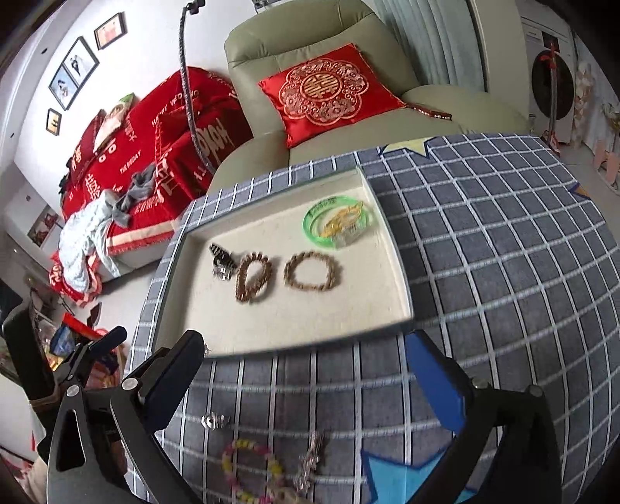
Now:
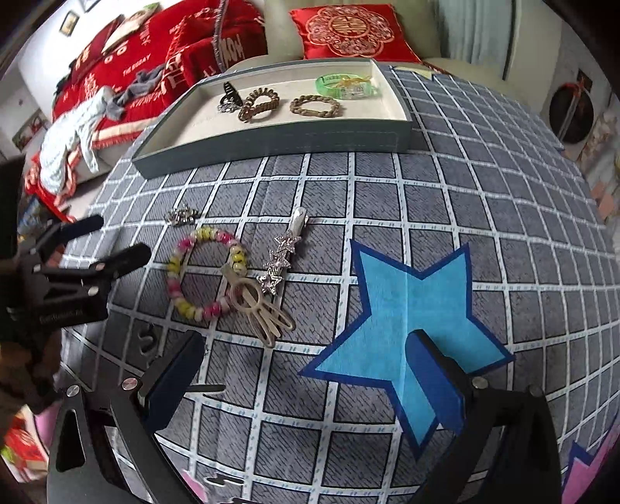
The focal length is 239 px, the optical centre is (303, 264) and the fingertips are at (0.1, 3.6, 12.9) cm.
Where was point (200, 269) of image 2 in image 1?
[248, 468]
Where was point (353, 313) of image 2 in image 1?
[364, 500]
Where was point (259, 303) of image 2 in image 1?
[297, 500]
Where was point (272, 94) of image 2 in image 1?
[263, 259]
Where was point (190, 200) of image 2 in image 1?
[220, 405]
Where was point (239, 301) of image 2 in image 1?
[282, 498]
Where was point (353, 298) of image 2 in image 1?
[364, 492]
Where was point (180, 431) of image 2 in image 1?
out of view
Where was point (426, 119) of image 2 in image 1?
[432, 252]
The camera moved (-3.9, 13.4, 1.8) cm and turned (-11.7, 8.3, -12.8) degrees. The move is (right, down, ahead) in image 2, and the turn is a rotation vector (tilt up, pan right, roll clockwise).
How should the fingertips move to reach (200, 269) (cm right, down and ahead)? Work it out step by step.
In image 1: (248, 468)
Lens distortion: too large to triangulate
Estimated depth ≈ 16.0 cm
Right of the camera ≈ -7.4 cm
Down from the camera ≈ 0.3 cm
From the fingertips = (right, down, depth) − fingertips = (-7.4, 0.3, 16.0) − (0.1, 3.6, 12.9) = (-7.5, -3.3, 3.1) cm
Would closing now pinch that exact spot? no
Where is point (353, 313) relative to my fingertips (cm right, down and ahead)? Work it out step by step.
In image 1: (364, 500)
Lens distortion: too large to triangulate
Estimated depth ≈ 13.3 cm
Right of the camera = (x − centre x) × depth ÷ focal length = (353 − 303) × 13.3 ÷ 239 = 2.8 cm
Down from the camera = (y − centre y) × depth ÷ focal length = (313 − 264) × 13.3 ÷ 239 = 2.7 cm
From the fingertips = (right, down, depth) − fingertips = (2.8, 2.7, 13.3) − (0.1, 3.6, 12.9) = (2.7, -0.9, 0.4) cm
Would closing now pinch that exact spot? maybe
